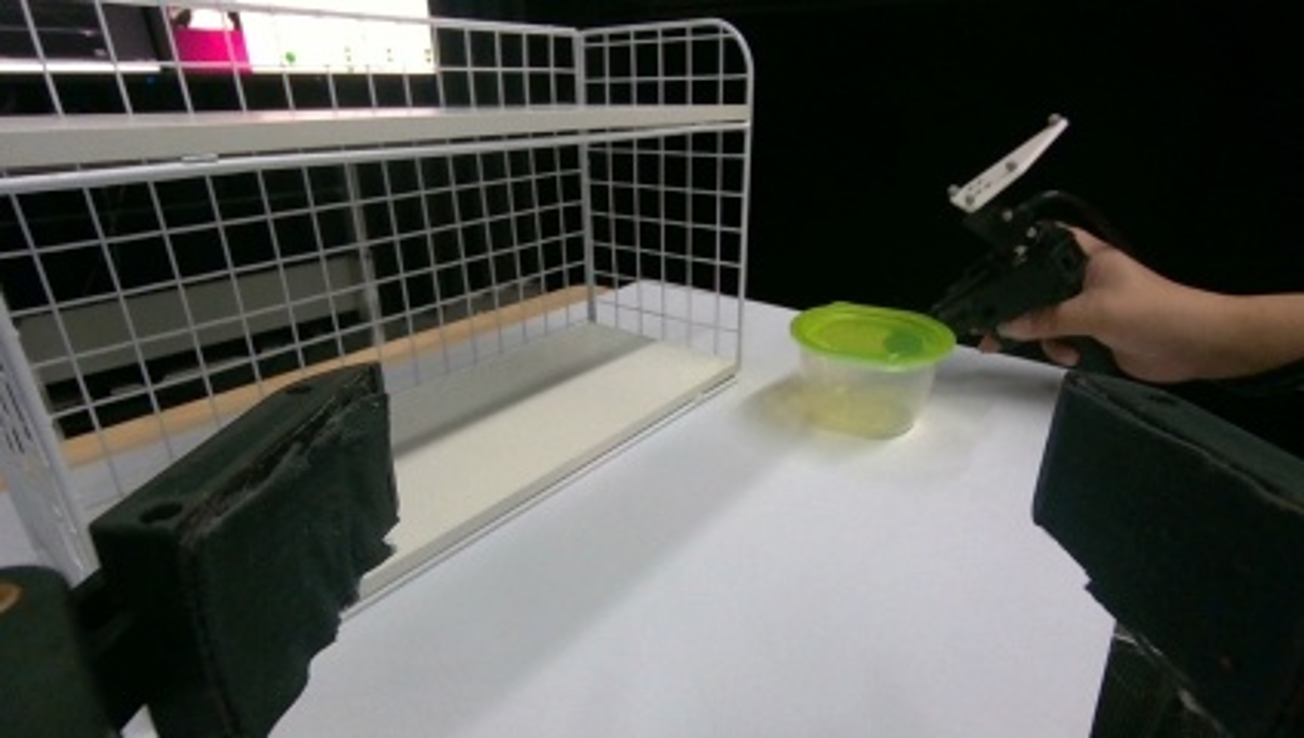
> Could you estimate how far the container is from the camera? (in centimeters) Digits only.
39.5
> Would you mind estimating how wide the container is? (in centimeters) Digits only.
7.9
